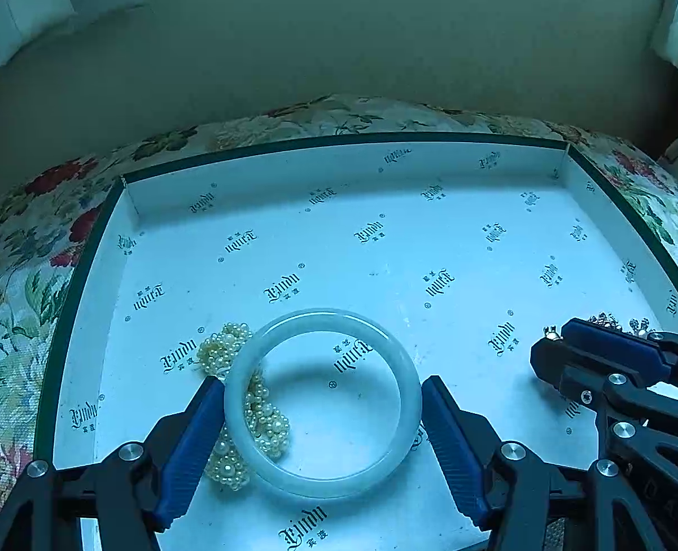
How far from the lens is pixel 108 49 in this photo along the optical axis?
278 mm

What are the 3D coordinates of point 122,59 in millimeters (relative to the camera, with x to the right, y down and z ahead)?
(-252, -263, 294)

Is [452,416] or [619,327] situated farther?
[619,327]

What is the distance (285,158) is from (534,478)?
7.80 inches

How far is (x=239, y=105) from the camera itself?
0.387m

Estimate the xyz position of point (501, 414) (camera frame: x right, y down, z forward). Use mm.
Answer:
(69, 57, 126)

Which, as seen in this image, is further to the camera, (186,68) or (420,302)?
(186,68)

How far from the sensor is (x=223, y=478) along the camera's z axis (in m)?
0.102

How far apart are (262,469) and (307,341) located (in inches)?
2.43

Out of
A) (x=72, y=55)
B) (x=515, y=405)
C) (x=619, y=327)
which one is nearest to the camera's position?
(x=515, y=405)

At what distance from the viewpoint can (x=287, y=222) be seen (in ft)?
0.651

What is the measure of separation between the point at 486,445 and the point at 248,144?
28.3 cm

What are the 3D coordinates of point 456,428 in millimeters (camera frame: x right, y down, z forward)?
(32, 41, 84)

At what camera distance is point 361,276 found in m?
0.173

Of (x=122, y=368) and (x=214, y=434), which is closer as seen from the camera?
(x=214, y=434)

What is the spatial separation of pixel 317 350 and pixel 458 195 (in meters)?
0.144

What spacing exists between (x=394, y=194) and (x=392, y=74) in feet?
0.911

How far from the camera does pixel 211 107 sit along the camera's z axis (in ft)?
1.240

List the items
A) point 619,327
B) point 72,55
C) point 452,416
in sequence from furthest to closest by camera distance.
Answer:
1. point 72,55
2. point 619,327
3. point 452,416

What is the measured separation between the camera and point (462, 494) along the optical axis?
7.1cm

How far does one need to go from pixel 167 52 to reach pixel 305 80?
0.174 metres

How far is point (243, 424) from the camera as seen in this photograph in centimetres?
10.4

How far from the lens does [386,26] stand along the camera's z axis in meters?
0.343
